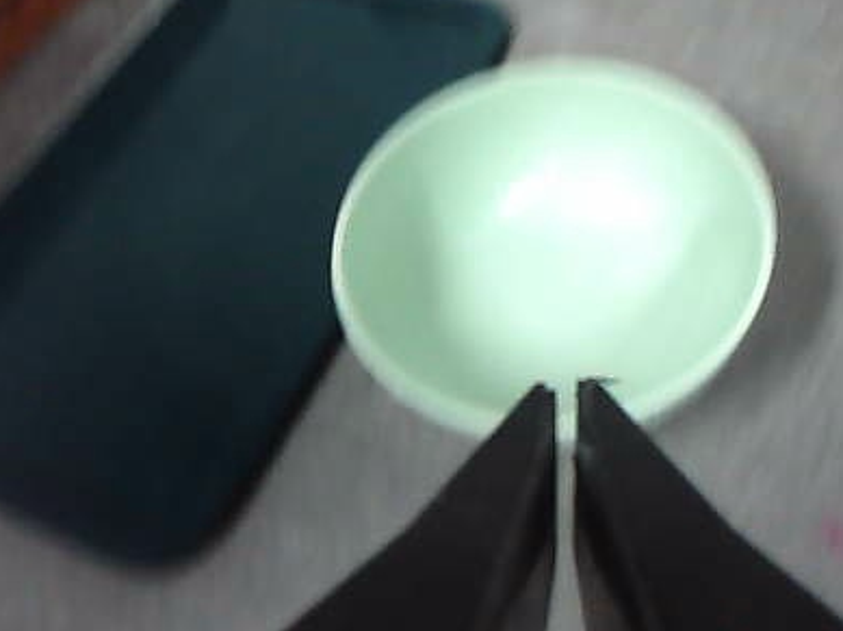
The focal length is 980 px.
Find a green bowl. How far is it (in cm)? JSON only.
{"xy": [560, 224], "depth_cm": 37.6}
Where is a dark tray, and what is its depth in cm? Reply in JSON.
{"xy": [113, 356], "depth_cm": 35.1}
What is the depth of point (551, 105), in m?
0.361
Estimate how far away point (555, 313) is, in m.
0.353
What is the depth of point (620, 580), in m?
0.083
